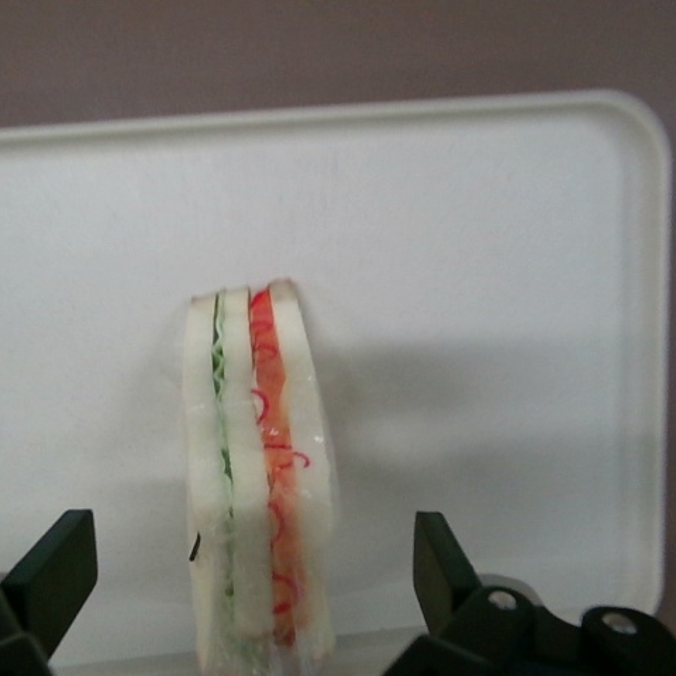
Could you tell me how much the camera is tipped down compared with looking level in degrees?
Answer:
80°.
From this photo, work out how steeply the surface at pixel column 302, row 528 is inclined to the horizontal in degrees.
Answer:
25°.
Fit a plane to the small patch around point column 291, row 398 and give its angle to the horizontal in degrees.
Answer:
43°.
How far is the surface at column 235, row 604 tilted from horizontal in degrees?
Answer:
15°.
